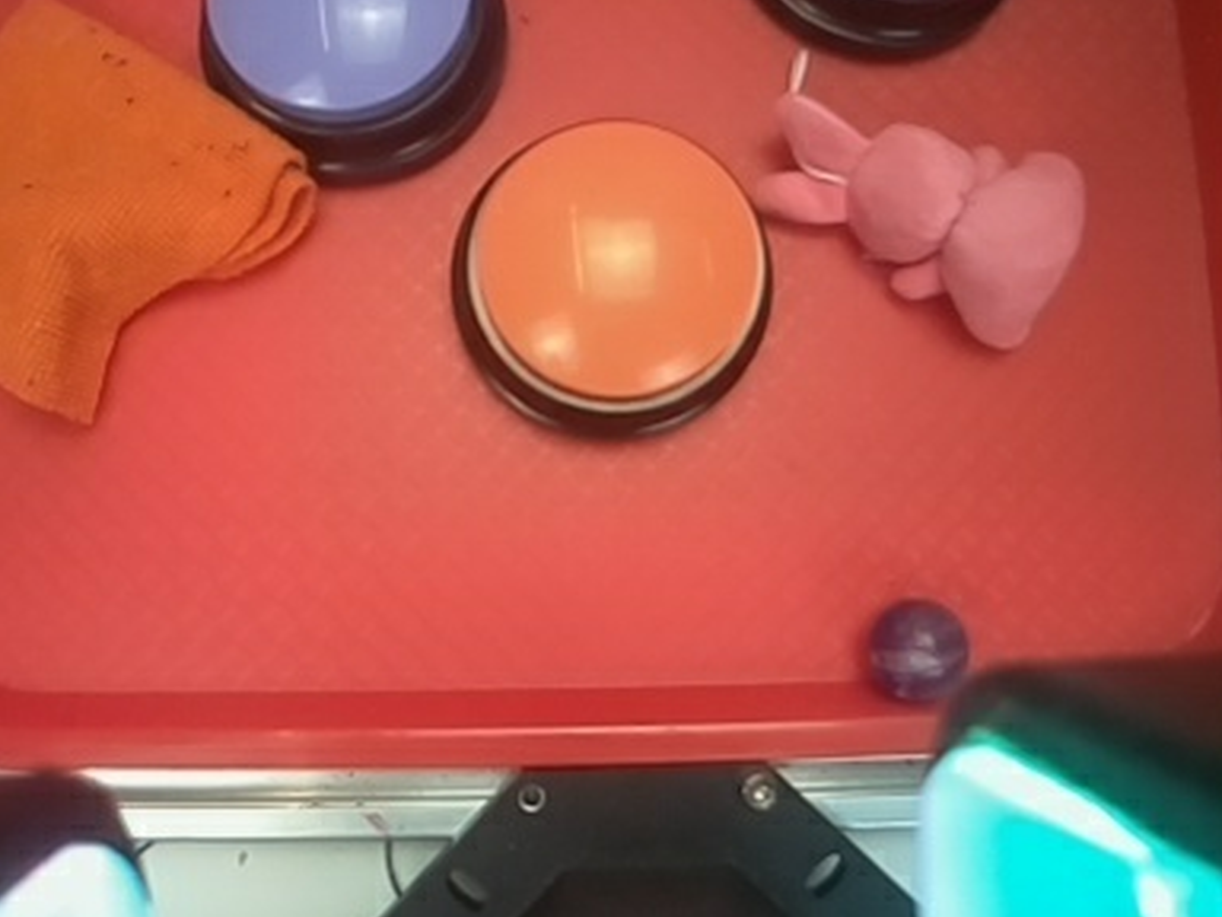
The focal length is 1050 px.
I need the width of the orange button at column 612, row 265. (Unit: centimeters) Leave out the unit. 8.2
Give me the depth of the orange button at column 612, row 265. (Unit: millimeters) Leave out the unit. 263
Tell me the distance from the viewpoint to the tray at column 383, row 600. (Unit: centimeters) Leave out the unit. 29.1
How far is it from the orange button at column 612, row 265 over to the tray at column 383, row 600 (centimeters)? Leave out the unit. 11.1
